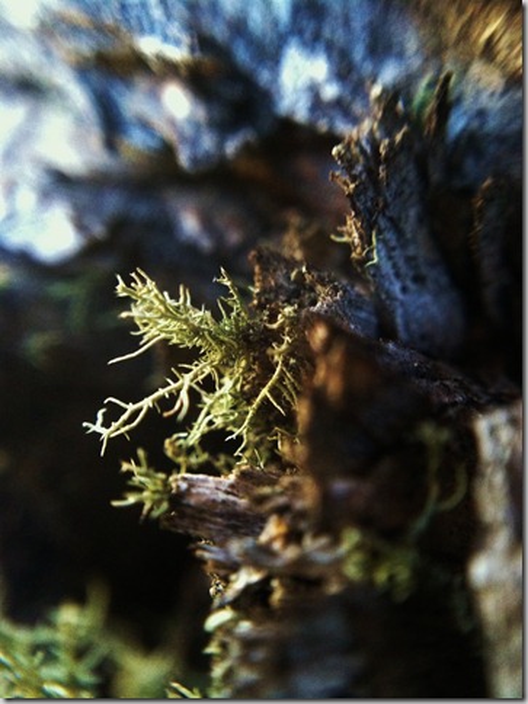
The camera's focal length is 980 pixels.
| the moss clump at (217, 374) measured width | 24 millimetres |
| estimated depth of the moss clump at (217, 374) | 106 millimetres |
